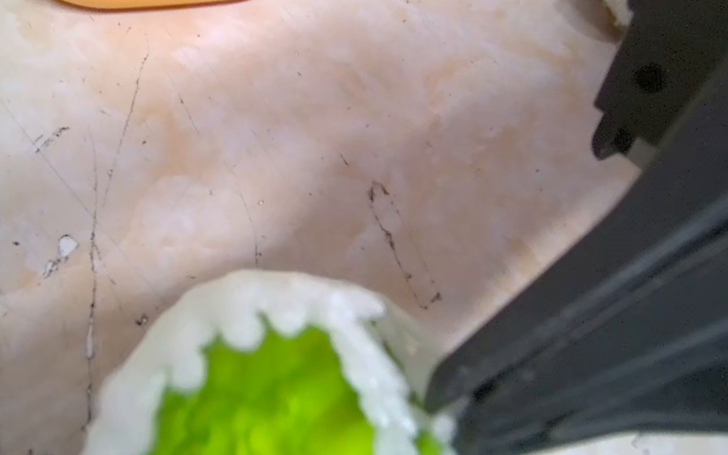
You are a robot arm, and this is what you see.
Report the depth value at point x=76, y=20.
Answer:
0.184 m
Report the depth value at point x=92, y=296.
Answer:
0.131 m
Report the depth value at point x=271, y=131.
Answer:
0.201 m
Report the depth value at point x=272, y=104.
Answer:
0.209 m
